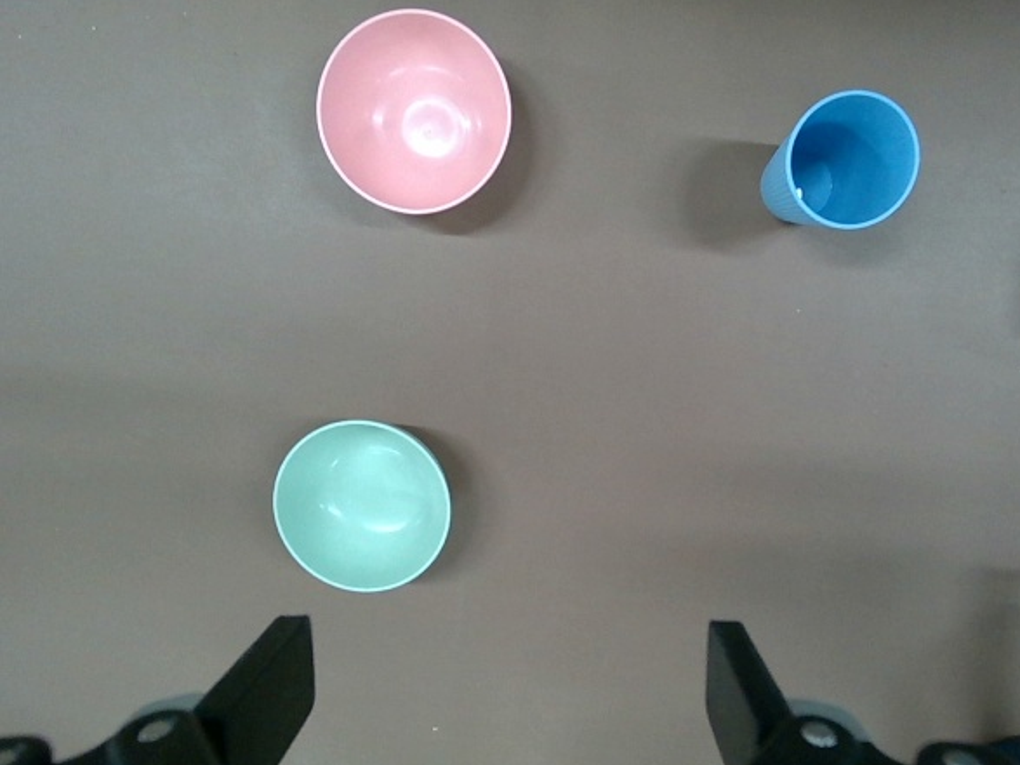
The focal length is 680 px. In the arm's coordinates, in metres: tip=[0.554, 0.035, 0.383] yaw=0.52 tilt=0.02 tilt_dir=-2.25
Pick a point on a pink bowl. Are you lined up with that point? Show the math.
Pink bowl: at (414, 112)
Going straight down, the gripper lands at: (553, 404)
Gap right in the image: about -0.102 m
Gap up in the image: about 0.225 m
Image right, in the arm's axes = (cos(yaw), sin(yaw)) = (cos(0.52), sin(0.52)) = (0.868, 0.497)
Image up, in the arm's axes = (-sin(yaw), cos(yaw)) = (-0.497, 0.868)
Move = gap right * image right + gap up * image up = -0.102 * (0.868, 0.497) + 0.225 * (-0.497, 0.868) = (-0.200, 0.145) m
New position = tip + move = (0.554, 0.035) + (-0.200, 0.145) = (0.354, 0.180) m
Length of the move = sqrt((-0.200)^2 + 0.145^2) = 0.247 m
Lined up (within 0.02 m)? 0.247 >= 0.02, so no
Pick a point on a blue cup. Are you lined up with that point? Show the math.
Blue cup: at (850, 160)
Going straight down, the gripper lands at: (553, 404)
Gap right in the image: about 0.217 m
Gap up in the image: about 0.181 m
Image right, in the arm's axes = (cos(yaw), sin(yaw)) = (cos(0.52), sin(0.52)) = (0.868, 0.497)
Image up, in the arm's axes = (-sin(yaw), cos(yaw)) = (-0.497, 0.868)
Move = gap right * image right + gap up * image up = 0.217 * (0.868, 0.497) + 0.181 * (-0.497, 0.868) = (0.098, 0.265) m
New position = tip + move = (0.554, 0.035) + (0.098, 0.265) = (0.652, 0.300) m
Length of the move = sqrt(0.098^2 + 0.265^2) = 0.283 m
Lined up (within 0.02 m)? 0.283 >= 0.02, so no
